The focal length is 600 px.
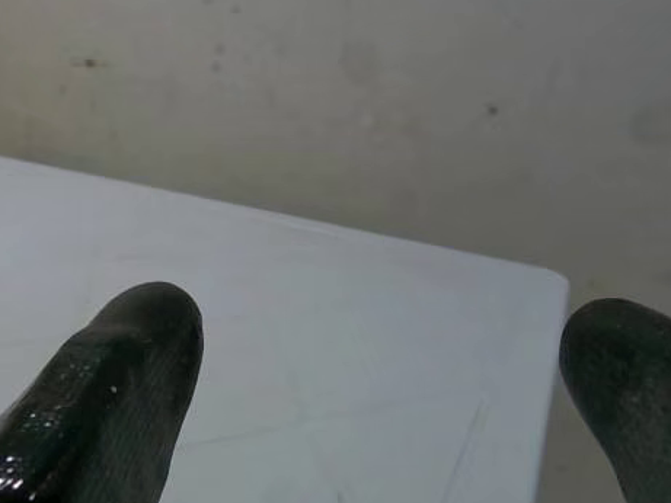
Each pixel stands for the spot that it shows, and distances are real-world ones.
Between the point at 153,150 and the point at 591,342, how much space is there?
2.790 ft

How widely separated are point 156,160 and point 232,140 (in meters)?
0.127

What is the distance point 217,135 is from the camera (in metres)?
0.835

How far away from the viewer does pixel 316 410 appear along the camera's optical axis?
0.938 feet

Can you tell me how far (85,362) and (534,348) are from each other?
329mm

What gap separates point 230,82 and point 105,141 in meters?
0.227

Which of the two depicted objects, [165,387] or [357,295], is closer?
[165,387]

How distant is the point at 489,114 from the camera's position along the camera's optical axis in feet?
2.274

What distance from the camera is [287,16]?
767mm

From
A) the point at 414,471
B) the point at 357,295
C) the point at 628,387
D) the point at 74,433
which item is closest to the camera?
the point at 74,433

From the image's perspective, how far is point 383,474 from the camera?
24.7 centimetres

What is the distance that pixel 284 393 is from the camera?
0.976ft

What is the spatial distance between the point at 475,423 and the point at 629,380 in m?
0.211

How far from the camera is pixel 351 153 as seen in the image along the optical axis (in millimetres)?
785

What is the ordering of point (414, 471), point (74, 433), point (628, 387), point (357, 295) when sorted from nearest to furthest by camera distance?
point (74, 433), point (628, 387), point (414, 471), point (357, 295)

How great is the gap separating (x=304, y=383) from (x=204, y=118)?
0.608m

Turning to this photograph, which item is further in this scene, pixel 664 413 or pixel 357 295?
pixel 357 295

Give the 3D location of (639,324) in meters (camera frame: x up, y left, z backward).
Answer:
(-0.011, -0.045, -0.086)

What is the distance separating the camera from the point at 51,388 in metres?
0.065

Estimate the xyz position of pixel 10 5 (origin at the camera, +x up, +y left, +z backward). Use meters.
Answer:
(0.364, 0.478, -0.892)

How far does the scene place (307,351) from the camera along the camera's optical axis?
33.8 cm

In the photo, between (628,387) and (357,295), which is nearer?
(628,387)

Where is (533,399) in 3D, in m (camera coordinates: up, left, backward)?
(-0.077, -0.103, -0.305)
